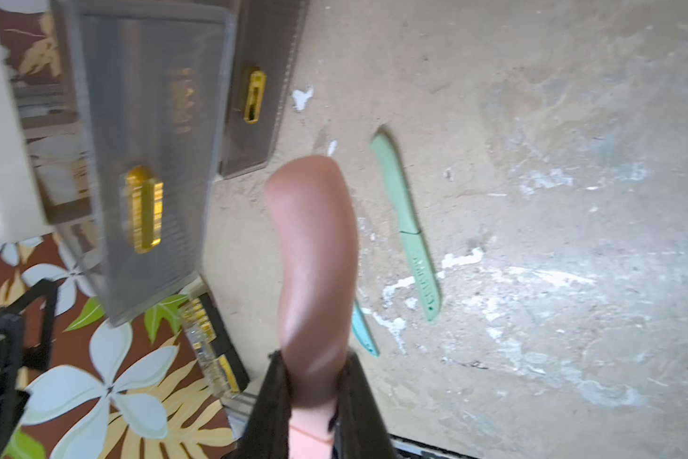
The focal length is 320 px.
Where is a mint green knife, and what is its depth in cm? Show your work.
Position in the image: (392, 172)
Opposite edges: (378, 131), (437, 315)
Size in pixels = √((437 − 378)² + (315 − 131)²) = 193 px
Physical size ≈ 16.7 cm
Distance = focal length × physical size / size in pixels = 320 × 16.7 / 193 = 27.7 cm
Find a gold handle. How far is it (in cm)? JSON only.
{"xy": [144, 189], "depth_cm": 15.2}
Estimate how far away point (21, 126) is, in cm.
19.7
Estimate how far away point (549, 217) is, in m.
0.216
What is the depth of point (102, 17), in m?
0.106
